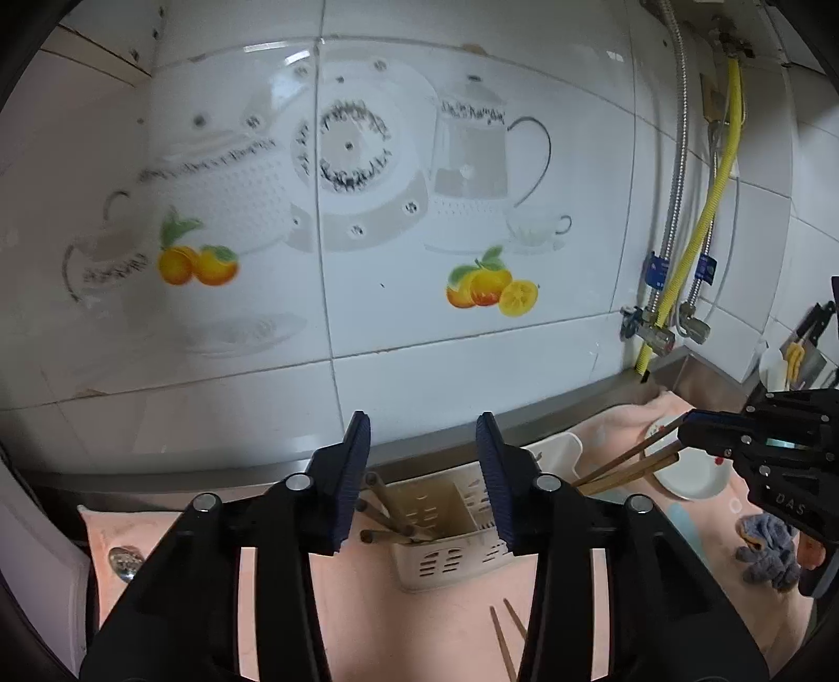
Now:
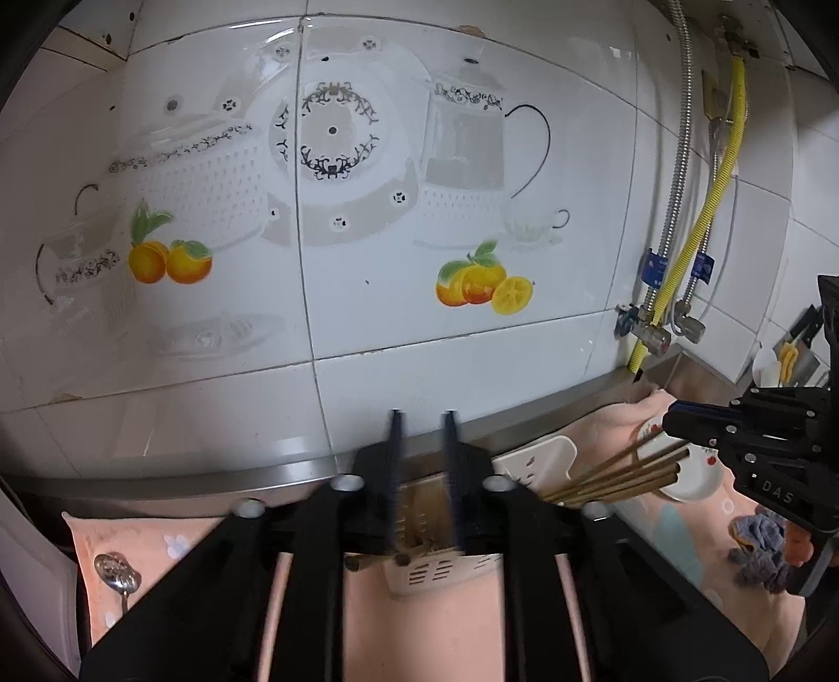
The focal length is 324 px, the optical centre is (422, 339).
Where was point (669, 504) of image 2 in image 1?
[677, 503]
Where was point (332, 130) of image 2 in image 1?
[348, 145]
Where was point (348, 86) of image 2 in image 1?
[362, 104]
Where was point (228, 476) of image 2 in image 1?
[247, 470]
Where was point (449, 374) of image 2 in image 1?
[459, 374]
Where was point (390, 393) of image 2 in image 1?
[404, 392]
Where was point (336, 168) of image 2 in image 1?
[353, 181]
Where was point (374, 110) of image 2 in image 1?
[387, 127]
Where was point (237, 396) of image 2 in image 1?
[259, 393]
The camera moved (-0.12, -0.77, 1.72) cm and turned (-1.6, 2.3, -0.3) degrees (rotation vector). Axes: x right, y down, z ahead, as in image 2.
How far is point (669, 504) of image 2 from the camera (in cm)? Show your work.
Same point in image 1: (677, 503)
Lens distortion: too large to triangulate
Depth by eye ≈ 32.1 cm
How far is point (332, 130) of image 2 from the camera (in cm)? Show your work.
Same point in image 1: (348, 145)
Lens distortion: too large to triangulate
Depth by eye ≈ 16.1 cm
